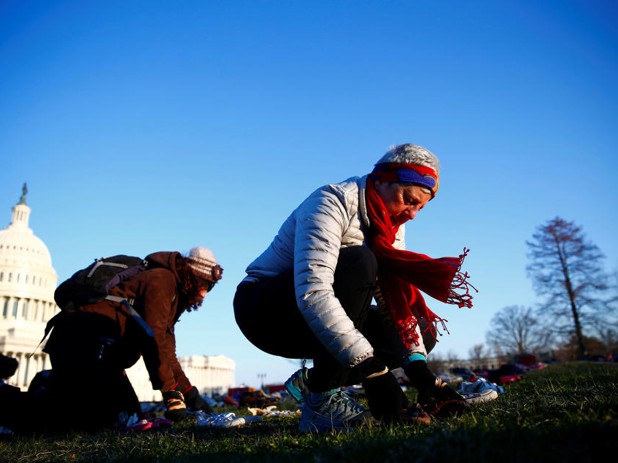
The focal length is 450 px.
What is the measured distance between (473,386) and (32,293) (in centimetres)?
7850

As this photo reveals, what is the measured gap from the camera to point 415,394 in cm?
607

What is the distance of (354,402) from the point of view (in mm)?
2797

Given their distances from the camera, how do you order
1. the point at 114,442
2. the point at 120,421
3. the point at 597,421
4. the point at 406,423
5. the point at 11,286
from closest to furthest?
the point at 597,421 → the point at 406,423 → the point at 114,442 → the point at 120,421 → the point at 11,286

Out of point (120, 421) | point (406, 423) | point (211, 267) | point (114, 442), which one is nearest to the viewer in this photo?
point (406, 423)

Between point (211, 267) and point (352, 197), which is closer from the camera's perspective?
point (352, 197)

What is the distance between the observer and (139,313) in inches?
182

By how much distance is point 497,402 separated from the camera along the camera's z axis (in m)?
3.18

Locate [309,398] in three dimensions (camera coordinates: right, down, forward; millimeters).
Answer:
(0, 1039, 2799)

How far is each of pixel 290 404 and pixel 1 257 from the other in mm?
78885

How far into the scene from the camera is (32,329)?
64.3m

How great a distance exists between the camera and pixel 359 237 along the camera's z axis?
2882mm

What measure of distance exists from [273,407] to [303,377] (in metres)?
2.56

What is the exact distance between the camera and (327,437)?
2158 millimetres

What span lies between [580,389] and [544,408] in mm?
1183

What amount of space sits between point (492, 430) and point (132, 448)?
2.02 m

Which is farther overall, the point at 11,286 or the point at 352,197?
the point at 11,286

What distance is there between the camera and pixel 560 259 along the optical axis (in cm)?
2600

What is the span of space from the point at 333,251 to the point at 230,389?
2708 centimetres

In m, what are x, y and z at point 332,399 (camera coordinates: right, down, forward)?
(0.14, 1.00, 2.68)

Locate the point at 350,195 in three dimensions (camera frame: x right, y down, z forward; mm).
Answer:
(259, -227, 2807)

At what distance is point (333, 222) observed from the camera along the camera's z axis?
2.62m

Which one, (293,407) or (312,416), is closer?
(312,416)
